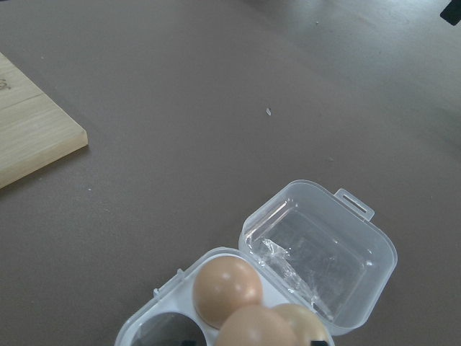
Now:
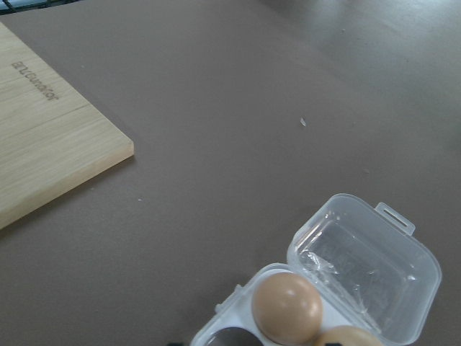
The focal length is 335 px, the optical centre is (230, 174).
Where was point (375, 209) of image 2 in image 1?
[334, 195]
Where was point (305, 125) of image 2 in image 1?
[270, 114]
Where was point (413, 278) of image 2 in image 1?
[371, 264]
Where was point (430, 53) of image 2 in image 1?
[404, 45]
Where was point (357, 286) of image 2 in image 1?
[312, 272]
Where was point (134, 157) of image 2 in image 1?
[88, 147]
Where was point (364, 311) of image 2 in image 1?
[317, 297]
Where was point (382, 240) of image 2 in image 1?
[340, 226]
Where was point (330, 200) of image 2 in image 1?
[288, 186]
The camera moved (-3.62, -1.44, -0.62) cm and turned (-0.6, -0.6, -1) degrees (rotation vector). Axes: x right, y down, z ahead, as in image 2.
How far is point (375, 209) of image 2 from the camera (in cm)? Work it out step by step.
Same point in image 1: (334, 195)
Lens distortion: small
With the camera's turn undone = (334, 195) rotated by (0.6, 0.6, 1) degrees = (337, 193)
Disparity in x = 337 - 375 = -38 px
Pixels from centre = 337 - 230 = 107 px
Depth = (focal length * move right - pixels from centre * move ahead) / disparity = (335 * (-3.62) - 107 * (-0.62)) / (-38) = (-1212.7 - (-66.34)) / (-38) = -1146.36 / (-38) = 30.2 cm
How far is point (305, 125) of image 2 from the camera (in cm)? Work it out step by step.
Same point in image 1: (270, 114)
Lens distortion: small
With the camera's turn undone = (270, 114) rotated by (0.6, 0.6, 1) degrees = (275, 111)
Disparity in x = 275 - 305 = -30 px
Pixels from centre = 275 - 230 = 45 px
Depth = (focal length * move right - pixels from centre * move ahead) / disparity = (335 * (-3.62) - 45 * (-0.62)) / (-30) = (-1212.7 - (-27.9)) / (-30) = -1184.8 / (-30) = 39.5 cm
